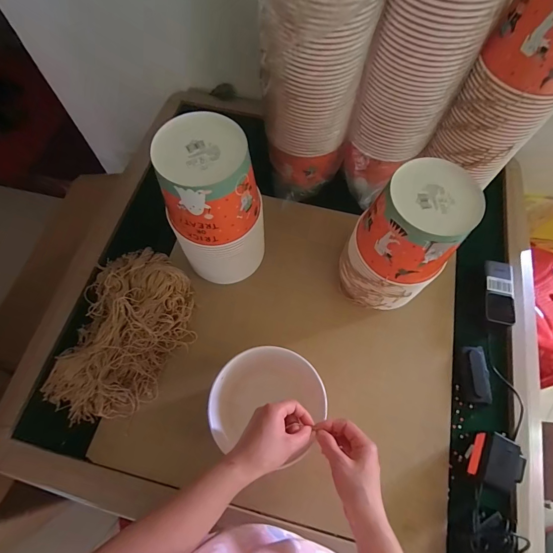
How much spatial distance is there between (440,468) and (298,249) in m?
0.503

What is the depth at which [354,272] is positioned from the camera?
615mm

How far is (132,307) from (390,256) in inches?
17.84

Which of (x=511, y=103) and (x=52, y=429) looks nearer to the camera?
(x=511, y=103)

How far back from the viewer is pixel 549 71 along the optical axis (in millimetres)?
469

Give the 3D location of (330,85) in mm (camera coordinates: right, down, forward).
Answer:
(84, -298, 518)

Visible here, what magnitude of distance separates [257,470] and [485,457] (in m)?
0.377

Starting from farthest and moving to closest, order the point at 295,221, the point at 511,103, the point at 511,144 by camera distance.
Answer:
1. the point at 295,221
2. the point at 511,144
3. the point at 511,103

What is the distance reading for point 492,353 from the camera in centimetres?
62.7

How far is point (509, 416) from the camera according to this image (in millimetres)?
589

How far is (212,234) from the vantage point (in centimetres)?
50.8

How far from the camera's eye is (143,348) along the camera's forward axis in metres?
0.590

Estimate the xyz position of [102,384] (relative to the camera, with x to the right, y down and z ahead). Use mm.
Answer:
(-297, 185, 567)

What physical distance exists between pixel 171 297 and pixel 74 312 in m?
0.213

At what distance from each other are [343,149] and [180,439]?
64.5 cm

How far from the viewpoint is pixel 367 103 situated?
586 mm

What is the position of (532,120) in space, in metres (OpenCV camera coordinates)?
(0.424, -0.258, 0.551)

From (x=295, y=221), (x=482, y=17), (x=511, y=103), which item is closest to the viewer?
(x=482, y=17)

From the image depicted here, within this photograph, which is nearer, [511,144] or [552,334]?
[511,144]

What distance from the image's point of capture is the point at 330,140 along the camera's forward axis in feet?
2.046

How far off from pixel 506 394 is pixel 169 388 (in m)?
0.612

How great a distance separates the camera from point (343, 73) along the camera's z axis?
1.663 ft

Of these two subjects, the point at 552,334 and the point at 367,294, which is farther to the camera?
the point at 552,334
